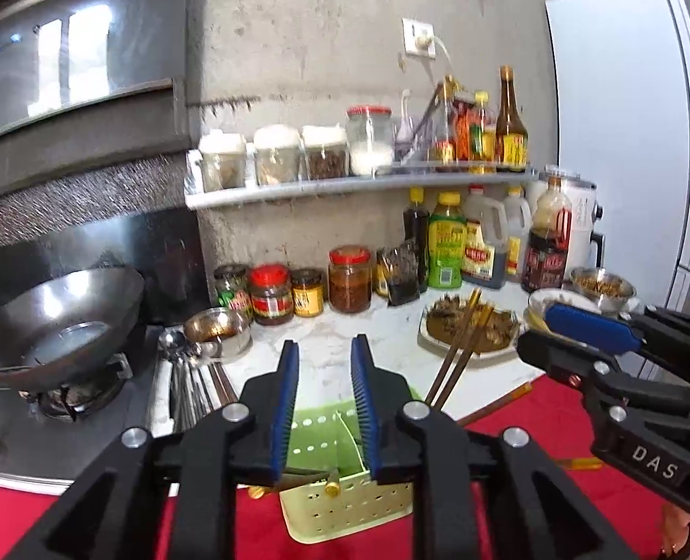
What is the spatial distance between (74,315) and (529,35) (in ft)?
4.655

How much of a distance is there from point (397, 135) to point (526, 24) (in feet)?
2.332

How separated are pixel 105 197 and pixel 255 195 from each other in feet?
1.071

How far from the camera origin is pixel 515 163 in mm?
687

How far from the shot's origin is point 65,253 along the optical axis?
50.6 centimetres

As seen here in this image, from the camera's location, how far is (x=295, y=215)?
0.677m

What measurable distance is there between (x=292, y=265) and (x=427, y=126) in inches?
16.33

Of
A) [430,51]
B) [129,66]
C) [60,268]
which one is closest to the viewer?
[129,66]

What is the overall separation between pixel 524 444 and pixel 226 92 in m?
0.671

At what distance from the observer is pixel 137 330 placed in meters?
0.601

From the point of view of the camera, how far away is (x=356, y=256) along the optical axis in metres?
0.675

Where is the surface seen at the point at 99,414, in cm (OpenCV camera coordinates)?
(-37.5, 21.4, 37.6)

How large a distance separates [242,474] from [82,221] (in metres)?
0.689

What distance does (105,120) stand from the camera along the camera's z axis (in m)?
0.432

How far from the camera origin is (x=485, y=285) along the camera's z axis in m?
0.799

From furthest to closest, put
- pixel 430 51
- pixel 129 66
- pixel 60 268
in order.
1. pixel 430 51
2. pixel 60 268
3. pixel 129 66

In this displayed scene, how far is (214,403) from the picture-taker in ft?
1.484

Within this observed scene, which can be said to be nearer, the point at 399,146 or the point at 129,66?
the point at 129,66

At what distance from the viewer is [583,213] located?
704 mm

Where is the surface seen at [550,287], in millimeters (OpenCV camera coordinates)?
(512, 22, 709)

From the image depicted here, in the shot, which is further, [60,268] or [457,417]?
[60,268]

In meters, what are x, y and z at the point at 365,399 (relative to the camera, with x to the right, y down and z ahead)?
(0.006, 0.034, 0.090)

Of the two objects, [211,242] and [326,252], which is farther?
[326,252]
